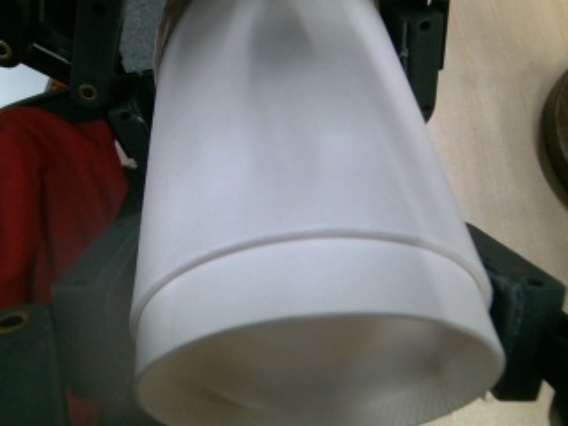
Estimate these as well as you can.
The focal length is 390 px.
I want to know how far the white paper cup near (293, 231) is from the surface at (536, 130). Tell me briefly.
~7.0 in

Estimate depth: the surface at (61, 213). Answer in a sentence.
The camera is 9.2 in from the surface at (61, 213).

Let me know the depth of the white paper cup near (293, 231). Tell me briefly.
Approximately 2.0 in.

What is the direct line distance between the surface at (462, 148) and the surface at (160, 220)? Tell me briefly.
Approximately 6.4 in.

Is the camera closer to the surface at (105, 22) than to the surface at (536, 130)? Answer yes or no.
Yes

